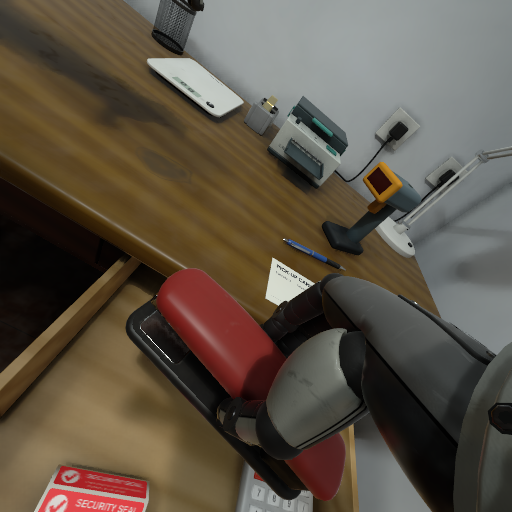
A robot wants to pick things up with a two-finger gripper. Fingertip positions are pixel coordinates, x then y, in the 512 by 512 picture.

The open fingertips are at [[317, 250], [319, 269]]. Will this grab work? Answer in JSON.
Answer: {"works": true}

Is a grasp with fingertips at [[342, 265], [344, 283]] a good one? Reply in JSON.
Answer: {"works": false, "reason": "slips"}

